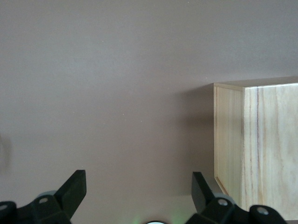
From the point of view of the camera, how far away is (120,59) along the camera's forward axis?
1.923 ft

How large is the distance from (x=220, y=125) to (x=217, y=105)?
0.06 m

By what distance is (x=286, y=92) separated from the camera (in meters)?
0.39

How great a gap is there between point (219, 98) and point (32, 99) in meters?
0.62

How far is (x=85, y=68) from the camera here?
1.948ft

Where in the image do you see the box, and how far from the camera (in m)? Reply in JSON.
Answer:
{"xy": [254, 144], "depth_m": 0.413}

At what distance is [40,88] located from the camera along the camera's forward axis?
0.61m

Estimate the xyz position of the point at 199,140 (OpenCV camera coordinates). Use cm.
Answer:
(17.1, 9.4, 63.5)

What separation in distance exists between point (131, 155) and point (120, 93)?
8.78 inches

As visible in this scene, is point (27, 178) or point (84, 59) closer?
point (84, 59)

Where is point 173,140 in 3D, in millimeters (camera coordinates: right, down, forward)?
(83, 94, 637)

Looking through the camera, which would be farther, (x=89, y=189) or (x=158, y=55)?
(x=89, y=189)

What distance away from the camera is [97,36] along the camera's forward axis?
0.57 metres

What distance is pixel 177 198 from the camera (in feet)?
2.23

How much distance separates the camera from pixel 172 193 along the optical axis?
2.223 feet

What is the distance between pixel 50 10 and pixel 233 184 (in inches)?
29.58

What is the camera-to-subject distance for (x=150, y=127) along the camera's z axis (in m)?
0.63
